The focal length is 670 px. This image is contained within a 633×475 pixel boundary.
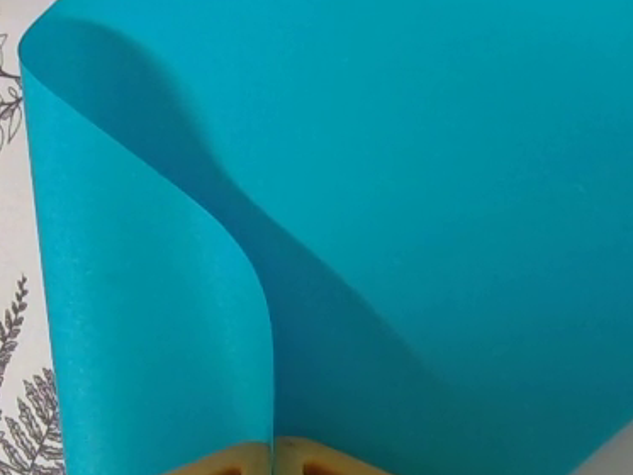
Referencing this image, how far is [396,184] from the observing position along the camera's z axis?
0.278ft

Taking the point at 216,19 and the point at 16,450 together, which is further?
the point at 16,450

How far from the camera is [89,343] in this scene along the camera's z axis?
0.335 ft

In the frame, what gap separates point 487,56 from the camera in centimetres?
8.0

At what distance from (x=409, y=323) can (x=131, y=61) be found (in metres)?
0.056

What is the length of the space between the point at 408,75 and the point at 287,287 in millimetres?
32

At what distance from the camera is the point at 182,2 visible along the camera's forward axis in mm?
96

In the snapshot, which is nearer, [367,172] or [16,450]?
[367,172]

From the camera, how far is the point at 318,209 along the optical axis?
0.291 feet

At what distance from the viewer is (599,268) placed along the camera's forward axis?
7.7 centimetres

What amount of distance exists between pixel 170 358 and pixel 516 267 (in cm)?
5.0

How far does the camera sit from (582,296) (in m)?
0.078

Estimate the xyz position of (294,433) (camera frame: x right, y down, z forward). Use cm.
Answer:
(-0.3, 2.7, 9.2)

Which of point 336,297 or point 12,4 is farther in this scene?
point 12,4

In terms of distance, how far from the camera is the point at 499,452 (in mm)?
83

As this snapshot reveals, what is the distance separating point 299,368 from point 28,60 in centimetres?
6.7

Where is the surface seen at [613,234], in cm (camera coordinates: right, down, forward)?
(3.3, 0.0, 7.6)

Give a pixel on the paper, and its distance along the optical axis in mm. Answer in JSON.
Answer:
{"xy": [487, 131], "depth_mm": 80}
